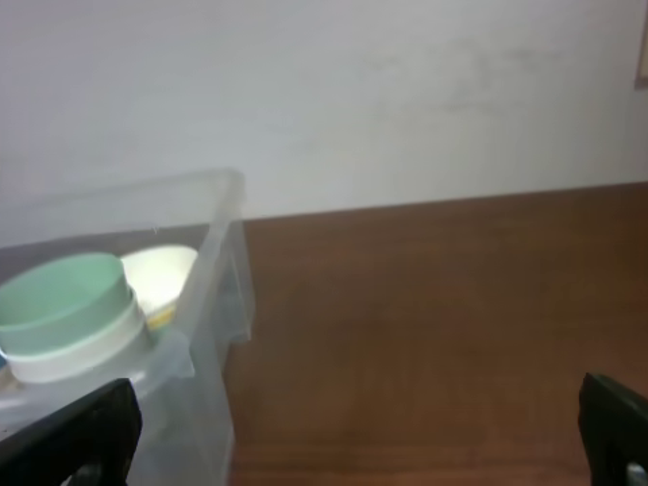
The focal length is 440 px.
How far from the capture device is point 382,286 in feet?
1.46

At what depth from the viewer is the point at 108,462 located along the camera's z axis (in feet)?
0.29

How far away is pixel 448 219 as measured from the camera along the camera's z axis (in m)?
0.55

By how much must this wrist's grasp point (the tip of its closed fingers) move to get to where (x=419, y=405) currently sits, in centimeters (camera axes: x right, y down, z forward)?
(6.3, 8.2, 21.4)

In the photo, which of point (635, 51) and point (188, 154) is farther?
point (188, 154)

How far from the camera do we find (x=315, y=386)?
1.123 feet

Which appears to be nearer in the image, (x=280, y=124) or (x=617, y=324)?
(x=617, y=324)

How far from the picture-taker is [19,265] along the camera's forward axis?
1.471 feet

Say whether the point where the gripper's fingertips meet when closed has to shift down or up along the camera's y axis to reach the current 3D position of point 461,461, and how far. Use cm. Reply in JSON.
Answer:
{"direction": "down", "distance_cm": 10.1}

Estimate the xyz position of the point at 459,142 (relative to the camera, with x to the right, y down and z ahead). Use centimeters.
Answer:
(18.0, -13.3, 56.8)

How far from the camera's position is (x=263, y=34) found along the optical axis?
53.6 cm

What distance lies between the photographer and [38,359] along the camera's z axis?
0.25 meters

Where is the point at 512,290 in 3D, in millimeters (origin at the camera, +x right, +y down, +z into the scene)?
(180, 46, 408)

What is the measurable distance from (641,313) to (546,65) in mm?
320

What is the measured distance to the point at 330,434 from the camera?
30.1 cm

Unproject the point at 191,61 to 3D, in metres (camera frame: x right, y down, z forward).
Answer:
(-0.167, -0.229, 0.560)

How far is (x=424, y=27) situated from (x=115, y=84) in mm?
402

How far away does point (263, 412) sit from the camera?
32.8 cm

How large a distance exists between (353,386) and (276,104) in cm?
38.4

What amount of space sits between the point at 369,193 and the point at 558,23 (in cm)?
30.7

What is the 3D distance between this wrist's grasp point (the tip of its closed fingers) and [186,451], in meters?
0.18

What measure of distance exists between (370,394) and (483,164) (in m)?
0.38

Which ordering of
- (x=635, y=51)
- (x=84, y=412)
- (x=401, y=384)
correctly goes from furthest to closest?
(x=635, y=51), (x=401, y=384), (x=84, y=412)

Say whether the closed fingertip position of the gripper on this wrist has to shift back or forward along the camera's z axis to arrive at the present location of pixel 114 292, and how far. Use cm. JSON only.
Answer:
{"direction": "forward", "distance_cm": 16.6}

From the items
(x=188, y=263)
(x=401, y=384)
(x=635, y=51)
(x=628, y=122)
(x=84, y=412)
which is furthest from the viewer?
(x=628, y=122)

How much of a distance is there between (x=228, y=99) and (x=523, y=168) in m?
0.40

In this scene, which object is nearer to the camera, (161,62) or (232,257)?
(232,257)
